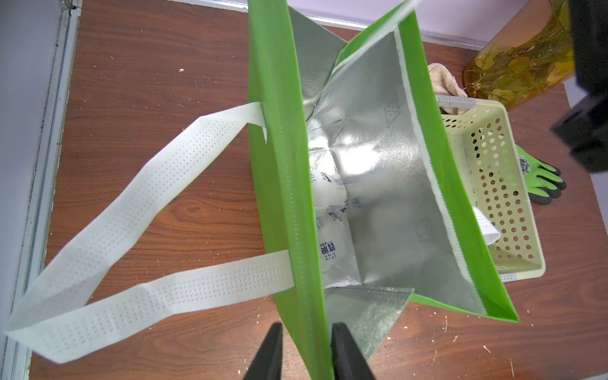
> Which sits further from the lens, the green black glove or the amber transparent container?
green black glove
